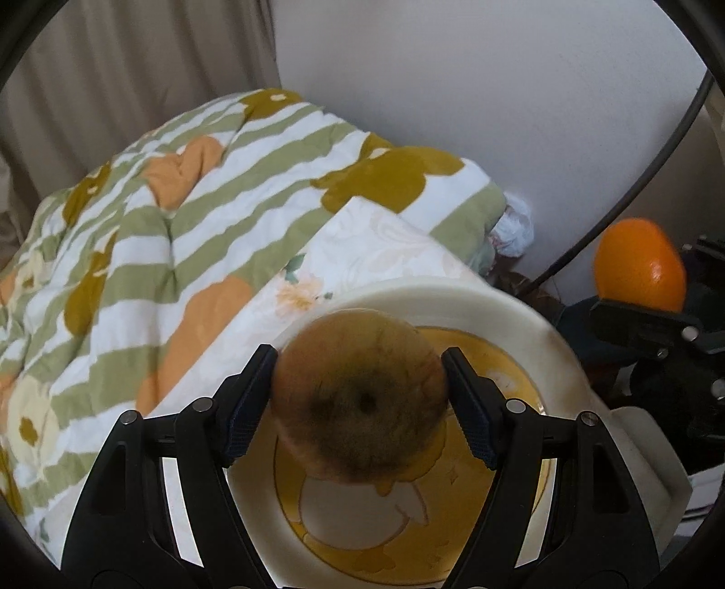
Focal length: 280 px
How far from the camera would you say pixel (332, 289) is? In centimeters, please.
About 18.4 centimeters.
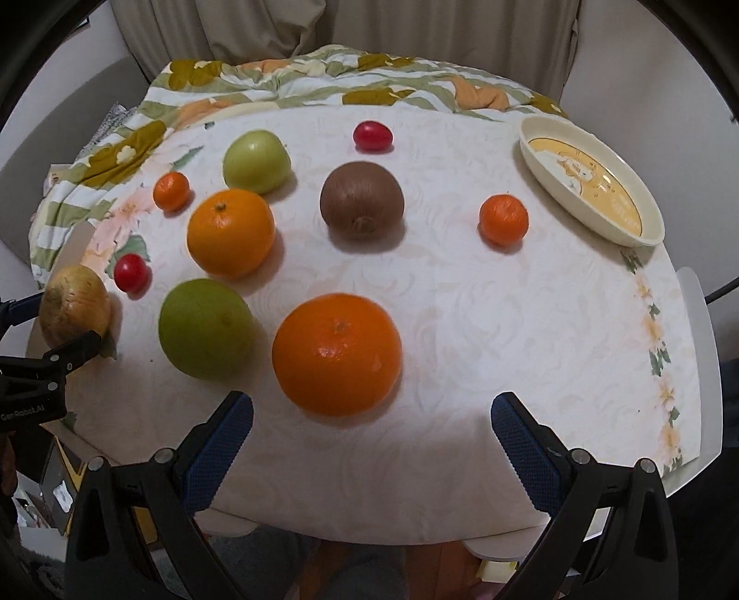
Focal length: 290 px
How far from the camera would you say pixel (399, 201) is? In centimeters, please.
About 16.2 centimeters.
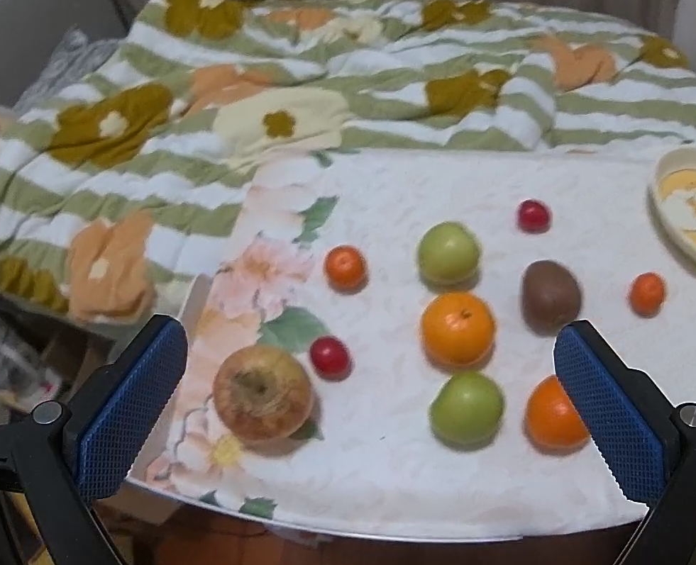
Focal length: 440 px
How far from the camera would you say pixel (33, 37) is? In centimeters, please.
About 92.5 centimeters.
